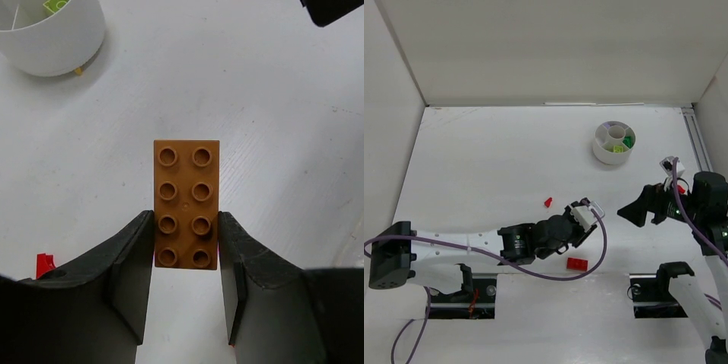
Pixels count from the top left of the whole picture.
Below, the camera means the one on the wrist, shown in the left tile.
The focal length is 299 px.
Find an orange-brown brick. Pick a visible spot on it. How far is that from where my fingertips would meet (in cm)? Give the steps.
Where the fingertips would meet: pixel (185, 218), depth ≈ 14.9 cm
Orange-brown brick: pixel (186, 181), depth ≈ 14.2 cm
Ahead = object depth - fingertip depth = 14.2 - 14.9 = -0.7 cm
Right of the fingertips ≈ 0.1 cm
Down from the fingertips ≈ -1.8 cm
Distance = sqrt(ahead^2 + right^2 + down^2) = sqrt((-0.7)^2 + 0.1^2 + (-1.8)^2) = 1.9 cm
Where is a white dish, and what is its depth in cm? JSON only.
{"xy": [45, 52], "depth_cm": 35.9}
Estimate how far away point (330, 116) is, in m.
0.354
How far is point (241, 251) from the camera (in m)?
0.091
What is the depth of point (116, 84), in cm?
40.4
